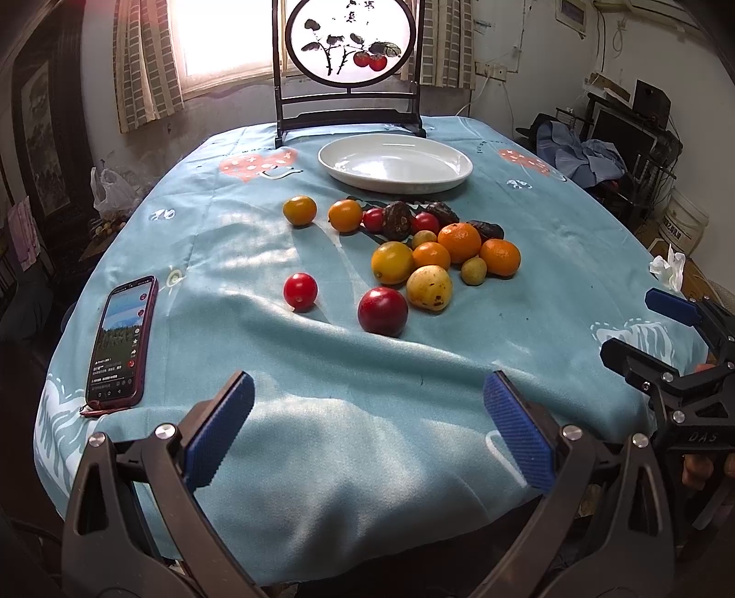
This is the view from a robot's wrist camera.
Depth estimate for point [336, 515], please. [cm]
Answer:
It's roughly 11.8 cm from the lens.
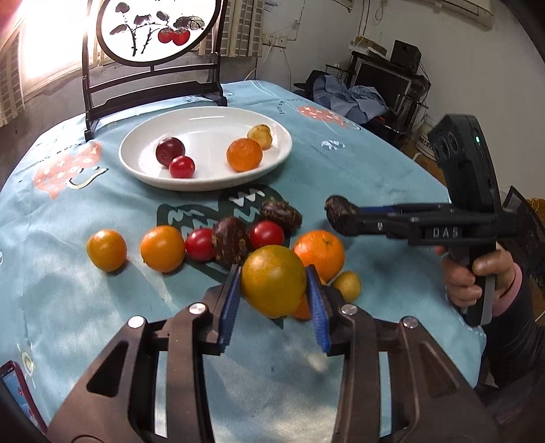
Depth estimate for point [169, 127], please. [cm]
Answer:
It's roughly 31.7 cm from the lens.
